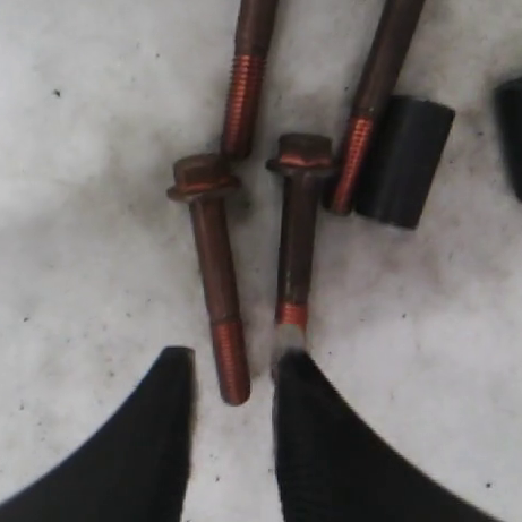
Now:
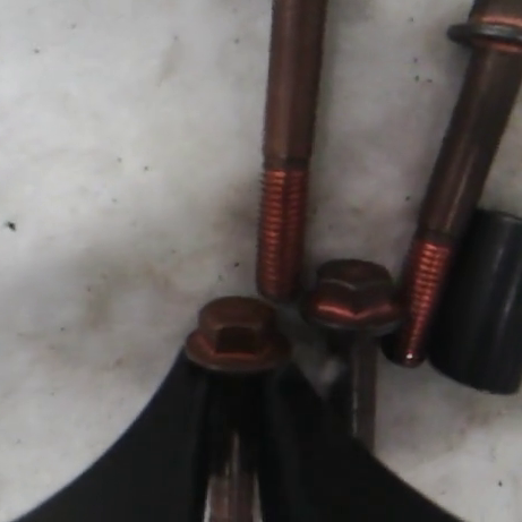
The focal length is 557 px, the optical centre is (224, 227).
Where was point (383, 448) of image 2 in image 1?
[320, 285]
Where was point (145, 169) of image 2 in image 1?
[157, 56]
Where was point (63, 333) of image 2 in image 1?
[91, 180]
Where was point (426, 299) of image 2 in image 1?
[355, 161]
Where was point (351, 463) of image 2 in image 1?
on the gripper
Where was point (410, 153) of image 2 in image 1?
[350, 55]
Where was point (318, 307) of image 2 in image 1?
[280, 160]
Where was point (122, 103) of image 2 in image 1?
[142, 4]
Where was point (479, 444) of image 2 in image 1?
[392, 281]
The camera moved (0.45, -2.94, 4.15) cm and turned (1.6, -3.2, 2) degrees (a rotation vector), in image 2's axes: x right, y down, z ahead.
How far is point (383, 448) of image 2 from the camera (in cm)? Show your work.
Same point in image 1: (320, 285)
Lens distortion: small
Without the rotation = (320, 285) rotated by (-1.6, 3.2, -2) degrees = (355, 298)
Disparity in y = 298 - 448 = -150 px
Pixels from centre = 298 - 227 = 71 px
Depth = (focal length * move down - pixels from centre * move ahead) / disparity = (557 * (-2.94) - 71 * 4.15) / (-150) = (-1637.58 - 294.65) / (-150) = -1932.23 / (-150) = 12.9 cm
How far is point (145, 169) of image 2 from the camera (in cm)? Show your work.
Same point in image 1: (157, 56)
Lens distortion: small
Without the rotation = (157, 56) rotated by (-1.6, 3.2, -2) degrees = (183, 76)
Disparity in y = 76 - 169 = -93 px
Pixels from centre = 76 - 227 = -151 px
Depth = (focal length * move down - pixels from centre * move ahead) / disparity = (557 * (-2.94) - (-151) * 4.15) / (-93) = (-1637.58 - (-626.65)) / (-93) = -1010.93 / (-93) = 10.9 cm
